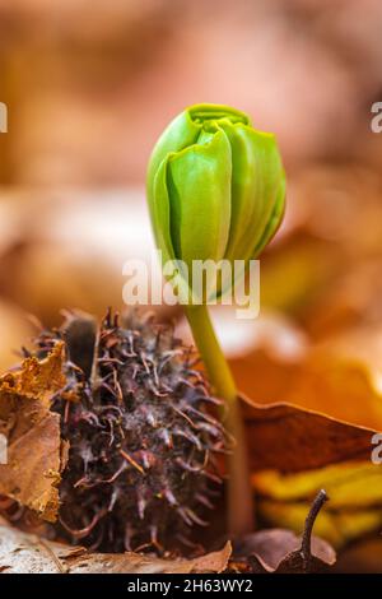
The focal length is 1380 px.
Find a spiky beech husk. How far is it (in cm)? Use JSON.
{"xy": [133, 435], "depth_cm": 13.5}
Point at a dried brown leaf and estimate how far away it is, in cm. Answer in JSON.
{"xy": [301, 437], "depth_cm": 14.7}
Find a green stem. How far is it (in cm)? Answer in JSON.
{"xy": [232, 418], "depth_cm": 14.4}
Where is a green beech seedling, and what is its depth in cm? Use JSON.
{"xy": [215, 223], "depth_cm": 13.1}
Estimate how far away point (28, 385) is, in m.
0.132
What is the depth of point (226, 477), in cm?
14.7
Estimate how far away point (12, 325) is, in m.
0.181
